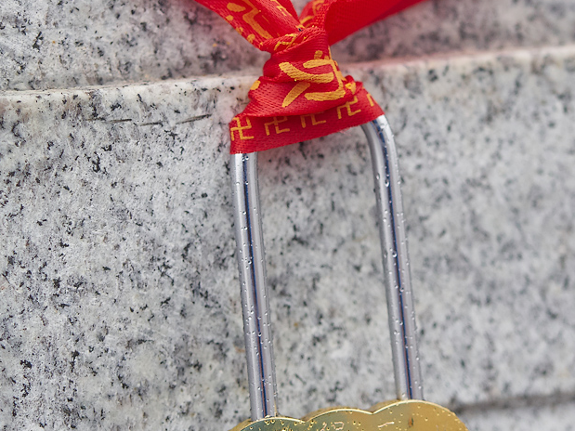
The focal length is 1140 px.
For this image, is the ribbon knot less than 9.6 cm away from the camera? -> No.
How much is the distance from the ribbon knot near (300, 95) to the metal shackle near (391, 273)? -> Approximately 3.8 cm.
Is the camera closer to pixel (25, 405) than to pixel (520, 350)? -> Yes.
Need depth of the metal shackle from the camera. -> Approximately 21.8 cm.
What is the direct line distance between pixel (25, 405) and pixel (92, 226)? -> Approximately 3.6 cm.
